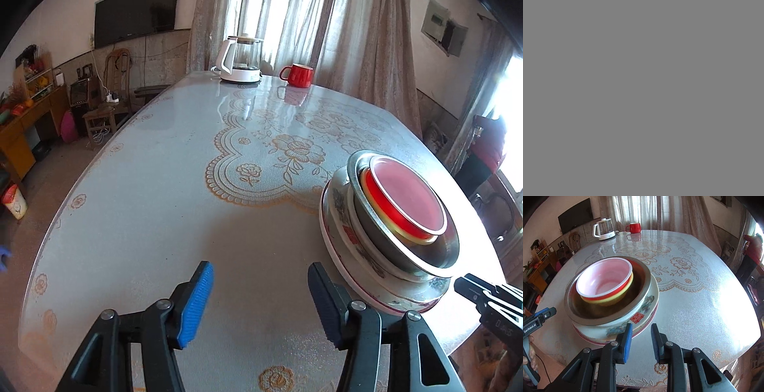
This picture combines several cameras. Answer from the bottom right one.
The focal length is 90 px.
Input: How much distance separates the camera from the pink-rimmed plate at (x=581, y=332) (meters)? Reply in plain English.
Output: The pink-rimmed plate at (x=581, y=332) sits 0.133 meters from the camera.
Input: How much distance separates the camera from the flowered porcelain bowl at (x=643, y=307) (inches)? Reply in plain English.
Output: Relative to the camera, the flowered porcelain bowl at (x=643, y=307) sits at a depth of 6.2 inches.
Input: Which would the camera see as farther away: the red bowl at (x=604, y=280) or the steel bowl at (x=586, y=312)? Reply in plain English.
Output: In terms of distance to the camera, between the red bowl at (x=604, y=280) and the steel bowl at (x=586, y=312) the larger belongs to the red bowl.
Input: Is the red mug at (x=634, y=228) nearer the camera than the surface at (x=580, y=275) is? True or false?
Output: false
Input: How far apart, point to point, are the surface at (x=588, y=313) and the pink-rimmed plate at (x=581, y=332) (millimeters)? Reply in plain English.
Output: The surface at (x=588, y=313) and the pink-rimmed plate at (x=581, y=332) are 40 millimeters apart.
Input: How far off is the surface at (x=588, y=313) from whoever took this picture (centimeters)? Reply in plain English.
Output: From where the picture was taken, the surface at (x=588, y=313) is about 15.6 centimeters away.
